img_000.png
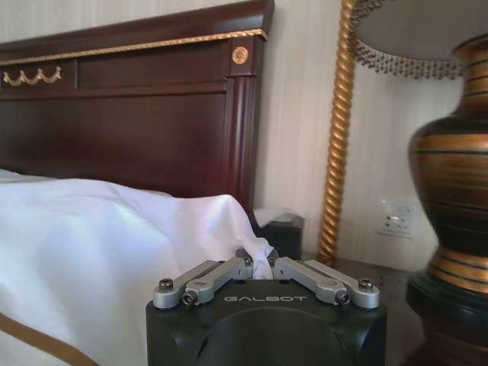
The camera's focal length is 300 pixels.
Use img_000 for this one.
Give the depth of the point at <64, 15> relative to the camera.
Approximately 118.4 cm.

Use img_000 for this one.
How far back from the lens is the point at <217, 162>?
Approximately 77.3 cm.

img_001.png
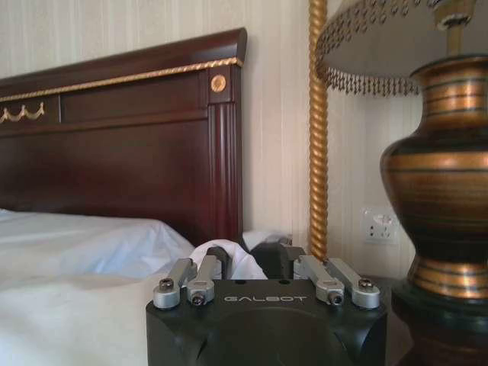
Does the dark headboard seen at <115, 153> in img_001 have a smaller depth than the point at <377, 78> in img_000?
No.

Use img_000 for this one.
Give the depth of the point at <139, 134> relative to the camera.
Approximately 86.4 cm.

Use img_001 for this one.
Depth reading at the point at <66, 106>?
Approximately 103.2 cm.

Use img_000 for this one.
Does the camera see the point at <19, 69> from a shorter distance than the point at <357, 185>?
No.

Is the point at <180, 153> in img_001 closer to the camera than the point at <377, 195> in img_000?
No.

